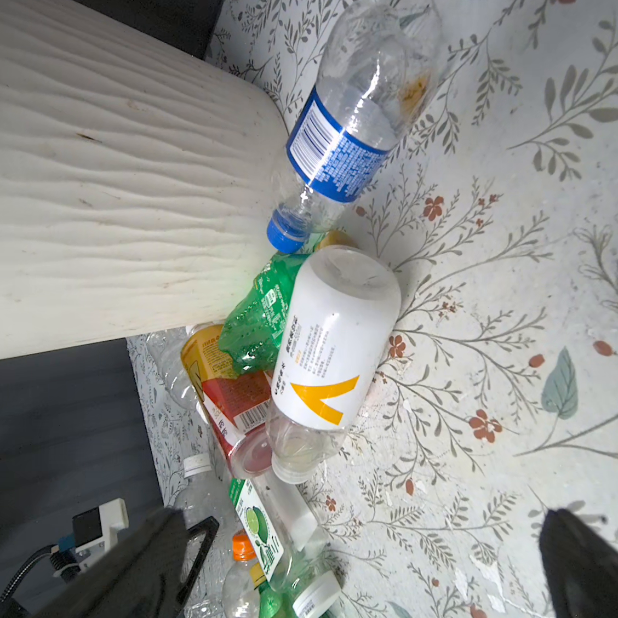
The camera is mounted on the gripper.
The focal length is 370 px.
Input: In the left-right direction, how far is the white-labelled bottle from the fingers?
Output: 1.6 cm left
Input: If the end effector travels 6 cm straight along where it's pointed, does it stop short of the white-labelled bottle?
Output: Yes
